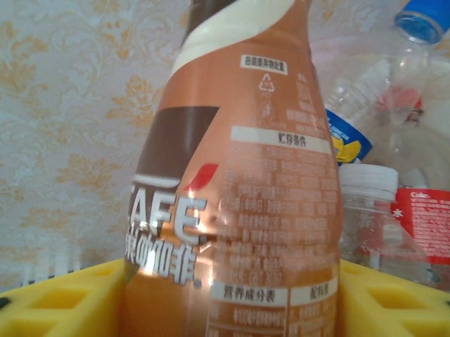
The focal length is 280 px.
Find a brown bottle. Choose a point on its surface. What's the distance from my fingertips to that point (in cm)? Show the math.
Where the fingertips would meet: at (225, 271), depth ≈ 9.4 cm
Brown bottle: at (243, 168), depth ≈ 6.2 cm
Ahead = object depth − fingertip depth = 6.2 − 9.4 = -3.2 cm
Right of the fingertips ≈ 0.4 cm
Down from the fingertips ≈ -3.5 cm
Distance = √(ahead² + right² + down²) = √((-3.2)² + 0.4² + (-3.5)²) = 4.8 cm
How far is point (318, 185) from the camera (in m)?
0.067
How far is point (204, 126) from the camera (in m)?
0.065
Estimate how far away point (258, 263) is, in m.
0.057
